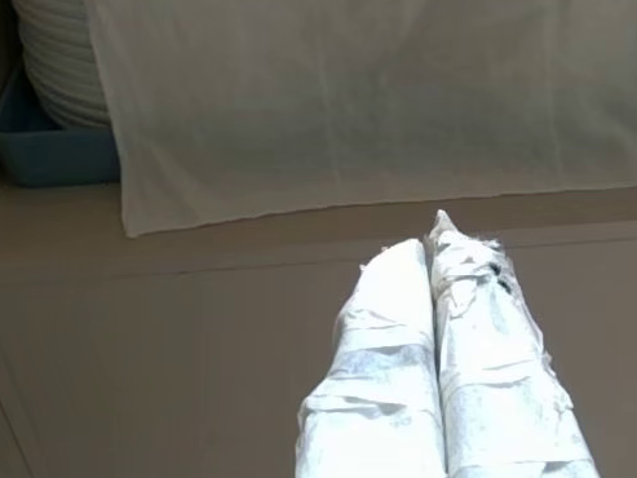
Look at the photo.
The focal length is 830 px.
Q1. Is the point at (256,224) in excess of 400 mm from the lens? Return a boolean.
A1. True

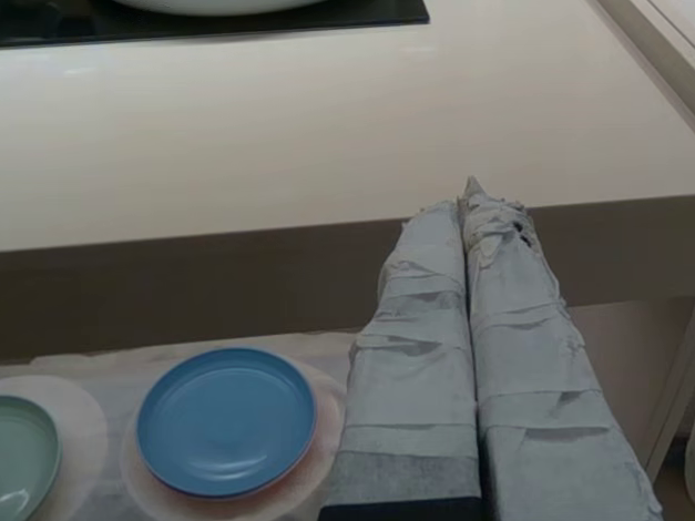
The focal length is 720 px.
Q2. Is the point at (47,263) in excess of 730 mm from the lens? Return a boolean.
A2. False

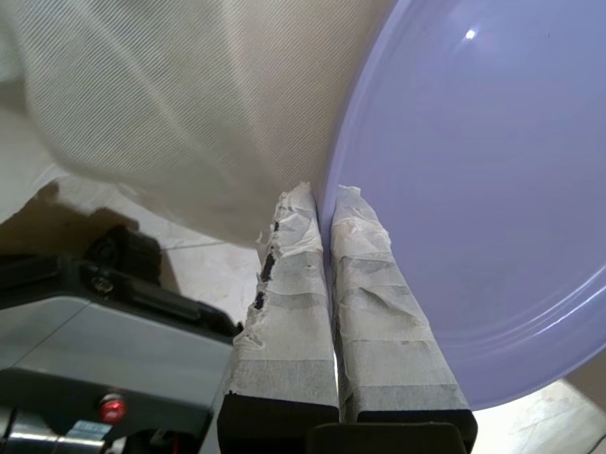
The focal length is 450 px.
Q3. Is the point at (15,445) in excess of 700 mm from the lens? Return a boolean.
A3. False

